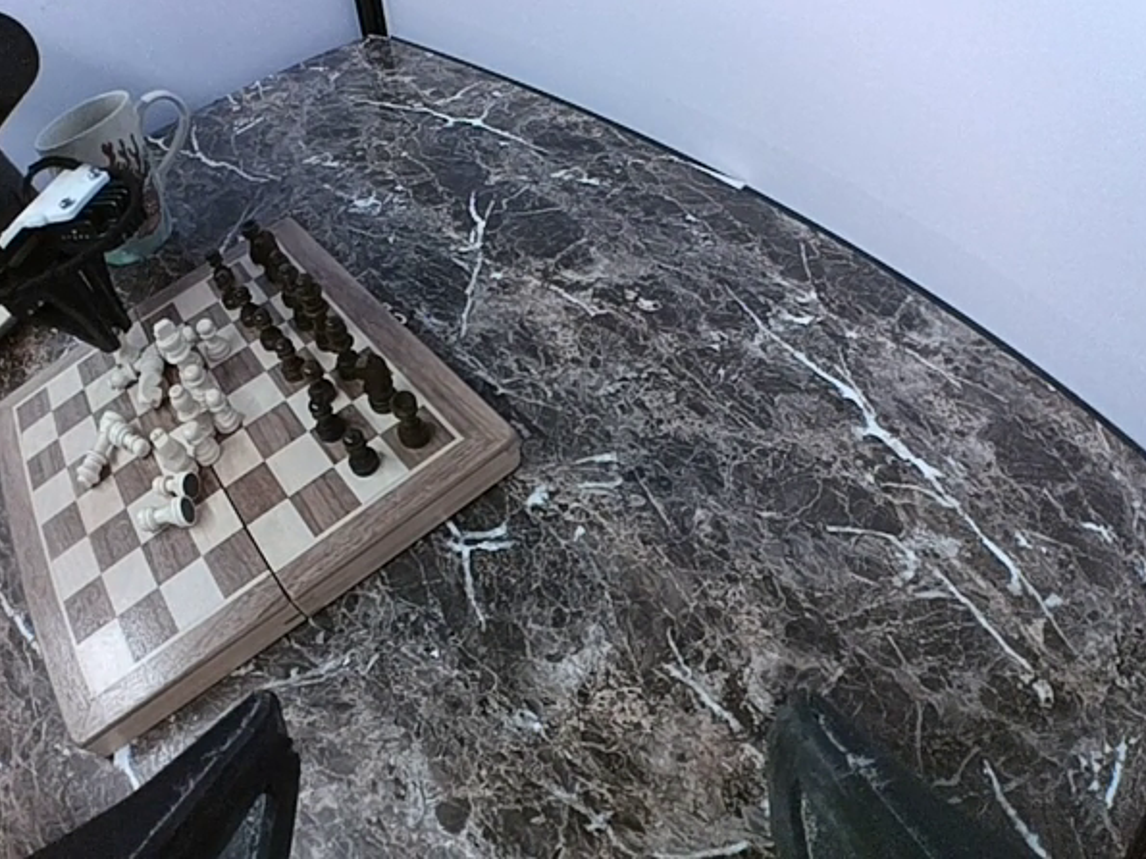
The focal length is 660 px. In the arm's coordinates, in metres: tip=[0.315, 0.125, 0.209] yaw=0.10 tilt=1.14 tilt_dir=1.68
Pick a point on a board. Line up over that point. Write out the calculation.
Board: at (143, 617)
Going straight down, the gripper lands at: (548, 815)
Error right in the image ≈ -0.205 m
Error up in the image ≈ 0.078 m
Image right, in the arm's axes = (cos(yaw), sin(yaw)) = (cos(0.10), sin(0.10)) = (0.995, 0.100)
Image up, in the arm's axes = (-sin(yaw), cos(yaw)) = (-0.100, 0.995)
Move = error right × image right + error up × image up = -0.205 × (0.995, 0.100) + 0.078 × (-0.100, 0.995) = (-0.212, 0.057) m
Goal = tip + move = (0.315, 0.125) + (-0.212, 0.057) = (0.103, 0.182) m
Distance to move = √((-0.212)² + 0.057²) = 0.220 m
Lined up before the move (within 0.02 m)? 0.220 ≥ 0.02, so no
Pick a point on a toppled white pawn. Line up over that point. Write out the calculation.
Toppled white pawn: at (176, 513)
Going straight down, the gripper lands at: (548, 815)
Error right in the image ≈ -0.192 m
Error up in the image ≈ 0.133 m
Image right, in the arm's axes = (cos(yaw), sin(yaw)) = (cos(0.10), sin(0.10)) = (0.995, 0.100)
Image up, in the arm's axes = (-sin(yaw), cos(yaw)) = (-0.100, 0.995)
Move = error right × image right + error up × image up = -0.192 × (0.995, 0.100) + 0.133 × (-0.100, 0.995) = (-0.204, 0.113) m
Goal = tip + move = (0.315, 0.125) + (-0.204, 0.113) = (0.111, 0.238) m
Distance to move = √((-0.204)² + 0.113²) = 0.233 m
Lined up before the move (within 0.02 m)? 0.233 ≥ 0.02, so no
